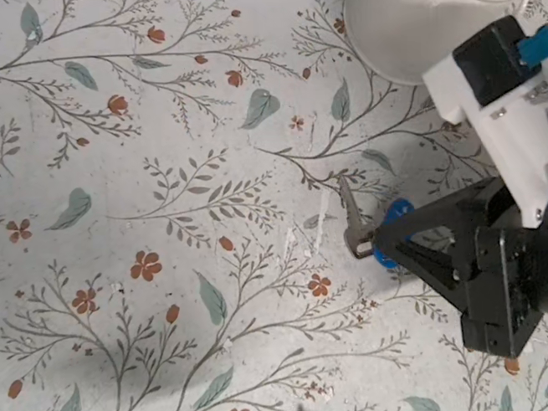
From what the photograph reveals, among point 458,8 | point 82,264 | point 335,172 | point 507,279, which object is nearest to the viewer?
point 507,279

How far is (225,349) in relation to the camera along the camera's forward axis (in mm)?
323

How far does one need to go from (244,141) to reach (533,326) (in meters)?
0.195

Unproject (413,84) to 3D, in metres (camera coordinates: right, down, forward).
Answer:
(0.104, -0.085, 0.413)

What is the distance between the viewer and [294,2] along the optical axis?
40.4 cm

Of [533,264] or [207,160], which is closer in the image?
[533,264]

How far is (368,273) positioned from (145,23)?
208 mm

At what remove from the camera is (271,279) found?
1.121 feet

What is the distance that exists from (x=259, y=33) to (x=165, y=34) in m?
0.065

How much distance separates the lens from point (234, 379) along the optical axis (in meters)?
0.320

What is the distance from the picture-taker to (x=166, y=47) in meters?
0.363

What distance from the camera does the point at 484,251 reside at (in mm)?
263

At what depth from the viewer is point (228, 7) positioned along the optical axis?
0.386m

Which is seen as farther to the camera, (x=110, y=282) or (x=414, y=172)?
(x=414, y=172)

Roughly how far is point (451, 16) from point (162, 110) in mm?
186

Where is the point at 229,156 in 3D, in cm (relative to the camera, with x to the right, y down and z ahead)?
(-2.7, -3.0, 35.6)

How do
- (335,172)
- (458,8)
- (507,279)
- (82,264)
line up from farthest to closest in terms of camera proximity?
(335,172) > (458,8) > (82,264) > (507,279)

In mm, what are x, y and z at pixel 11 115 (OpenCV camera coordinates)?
(-147, -48, 323)

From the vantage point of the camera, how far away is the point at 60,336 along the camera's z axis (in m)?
0.299

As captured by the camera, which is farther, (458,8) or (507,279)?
(458,8)

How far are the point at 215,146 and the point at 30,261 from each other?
0.122m

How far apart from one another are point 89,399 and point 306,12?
0.275 m

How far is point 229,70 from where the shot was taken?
37.2cm
